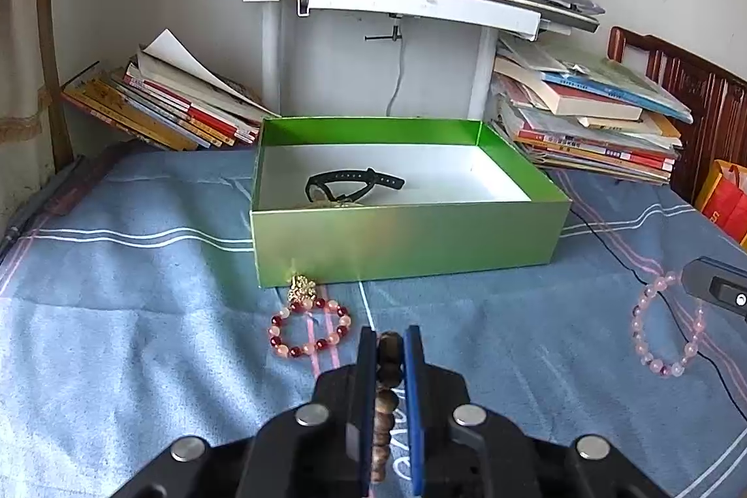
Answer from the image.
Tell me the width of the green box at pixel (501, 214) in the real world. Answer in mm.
Around 305 mm across.

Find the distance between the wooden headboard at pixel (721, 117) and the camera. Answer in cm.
I'd estimate 84.2 cm.

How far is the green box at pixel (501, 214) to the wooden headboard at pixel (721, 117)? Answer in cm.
Approximately 109.3 cm.

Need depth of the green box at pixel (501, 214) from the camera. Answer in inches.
Around 12.7 in.

